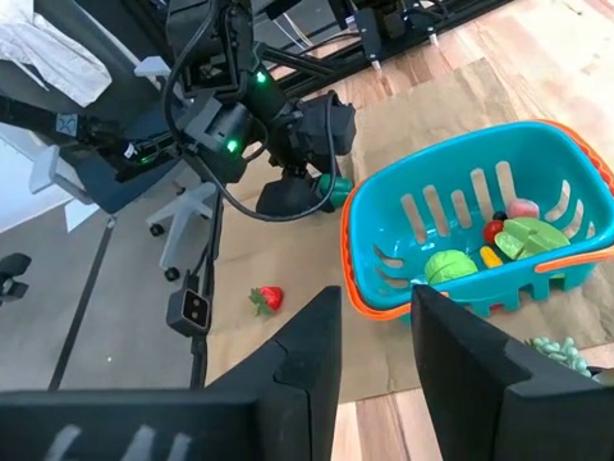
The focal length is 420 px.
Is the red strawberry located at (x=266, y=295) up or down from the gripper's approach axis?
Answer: down
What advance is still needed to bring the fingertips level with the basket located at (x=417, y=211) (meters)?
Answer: roughly 0.356 meters
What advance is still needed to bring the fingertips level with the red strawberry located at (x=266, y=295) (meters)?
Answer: roughly 0.350 meters
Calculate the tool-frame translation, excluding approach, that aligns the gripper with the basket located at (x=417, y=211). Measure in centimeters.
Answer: 7.4 centimeters right, 9.1 centimeters down
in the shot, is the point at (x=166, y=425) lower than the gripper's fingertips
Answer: yes
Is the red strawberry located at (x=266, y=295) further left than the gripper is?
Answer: yes
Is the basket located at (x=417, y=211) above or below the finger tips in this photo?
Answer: above
